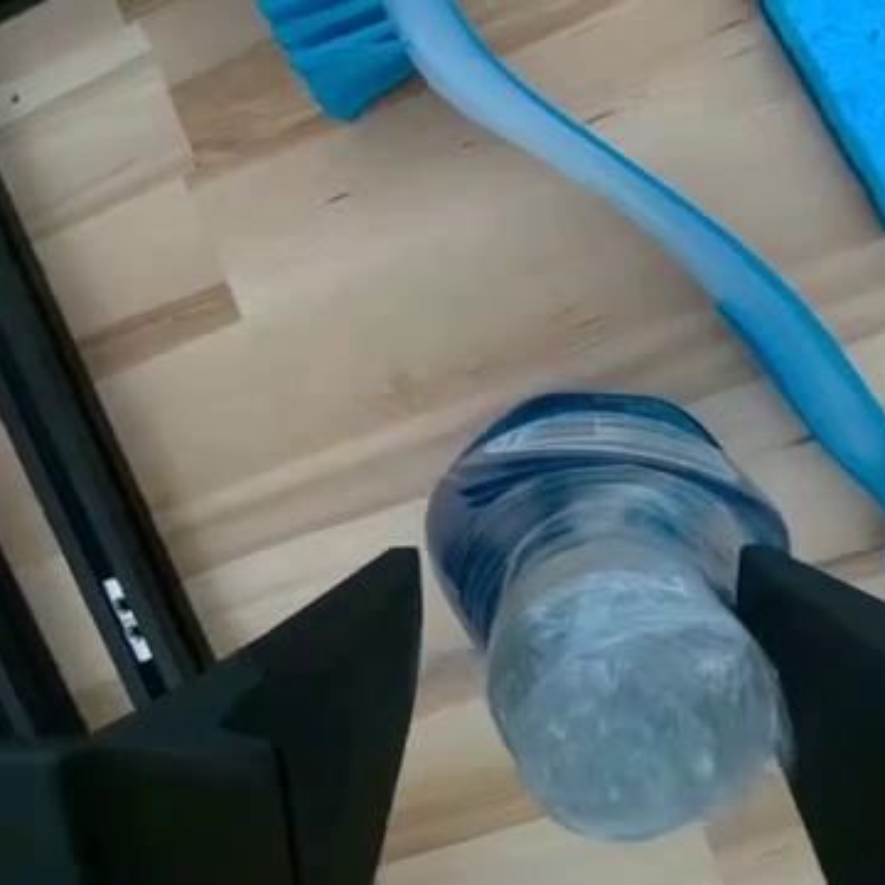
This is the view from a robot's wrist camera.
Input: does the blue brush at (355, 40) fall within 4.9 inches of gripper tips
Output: No
